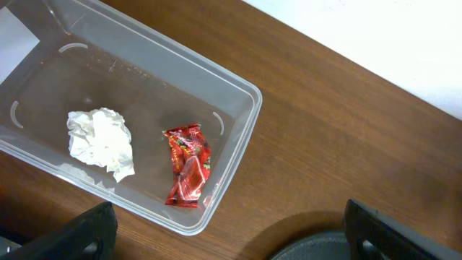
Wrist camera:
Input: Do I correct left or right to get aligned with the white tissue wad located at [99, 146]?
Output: left
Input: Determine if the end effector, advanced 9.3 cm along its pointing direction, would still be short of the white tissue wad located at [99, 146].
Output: yes
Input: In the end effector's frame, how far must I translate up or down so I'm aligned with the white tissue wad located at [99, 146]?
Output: 7.7 cm down
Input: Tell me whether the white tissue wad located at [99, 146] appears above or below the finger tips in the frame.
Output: above
